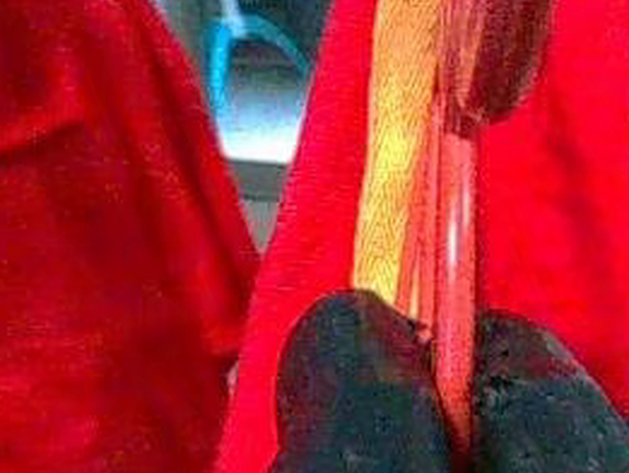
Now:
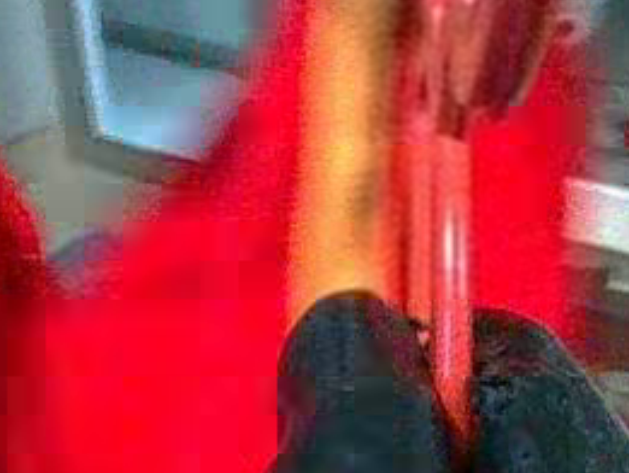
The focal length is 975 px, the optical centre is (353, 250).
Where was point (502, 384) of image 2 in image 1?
on the gripper
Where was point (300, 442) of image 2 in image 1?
on the gripper
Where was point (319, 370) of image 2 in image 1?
on the gripper
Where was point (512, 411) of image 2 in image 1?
on the gripper
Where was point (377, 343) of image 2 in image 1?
on the gripper
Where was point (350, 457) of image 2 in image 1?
on the gripper
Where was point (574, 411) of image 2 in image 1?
on the gripper
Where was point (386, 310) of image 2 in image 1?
on the gripper
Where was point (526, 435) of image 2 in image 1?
on the gripper
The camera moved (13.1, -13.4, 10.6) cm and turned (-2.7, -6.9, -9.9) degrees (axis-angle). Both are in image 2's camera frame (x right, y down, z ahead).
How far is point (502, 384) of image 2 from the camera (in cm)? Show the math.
In image 1: it moves with the camera, so can't triangulate
Depth ≈ 7.6 cm
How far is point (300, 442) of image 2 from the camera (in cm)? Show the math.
In image 1: it moves with the camera, so can't triangulate
Depth ≈ 7.1 cm
